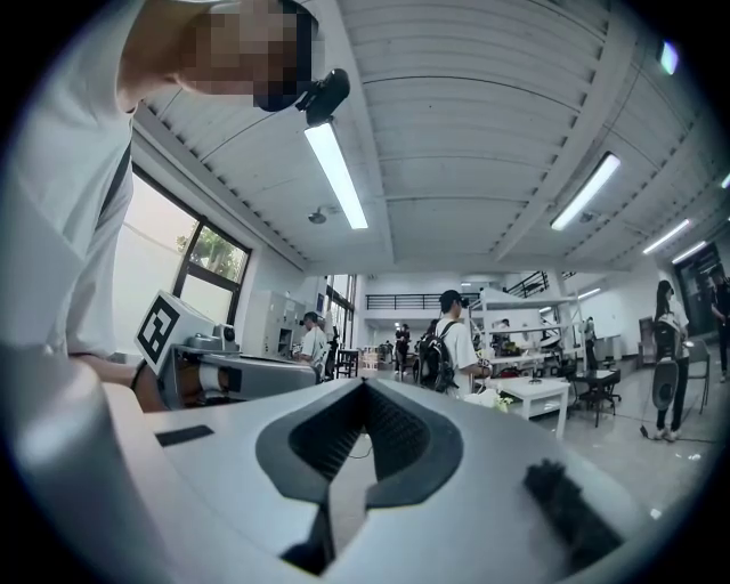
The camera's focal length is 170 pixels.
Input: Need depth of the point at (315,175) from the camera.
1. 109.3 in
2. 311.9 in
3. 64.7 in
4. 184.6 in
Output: 3. 64.7 in
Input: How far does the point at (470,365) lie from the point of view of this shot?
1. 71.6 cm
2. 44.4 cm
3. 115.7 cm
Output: 3. 115.7 cm
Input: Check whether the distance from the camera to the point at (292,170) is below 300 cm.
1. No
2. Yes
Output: 2. Yes
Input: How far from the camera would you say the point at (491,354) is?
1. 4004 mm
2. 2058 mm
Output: 2. 2058 mm
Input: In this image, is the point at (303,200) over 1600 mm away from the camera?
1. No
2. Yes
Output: 2. Yes
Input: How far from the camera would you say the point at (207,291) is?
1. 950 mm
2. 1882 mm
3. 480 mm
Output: 2. 1882 mm
